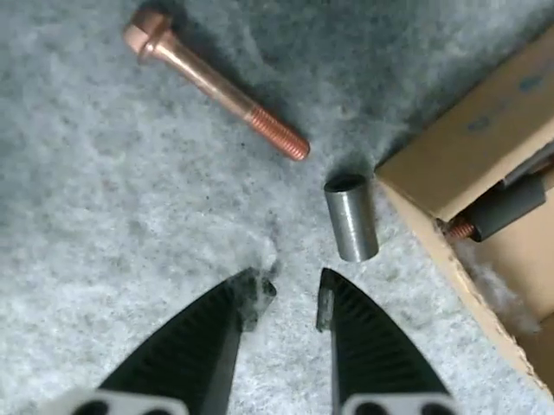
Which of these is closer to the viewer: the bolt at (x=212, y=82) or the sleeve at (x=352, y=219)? the bolt
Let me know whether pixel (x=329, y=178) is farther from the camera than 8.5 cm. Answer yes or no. yes
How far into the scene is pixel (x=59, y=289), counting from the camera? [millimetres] 155 mm
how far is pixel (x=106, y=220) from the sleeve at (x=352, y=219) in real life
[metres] 0.097 m
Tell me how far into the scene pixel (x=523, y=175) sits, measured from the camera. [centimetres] 17.3 cm
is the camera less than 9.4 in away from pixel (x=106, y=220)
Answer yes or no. yes
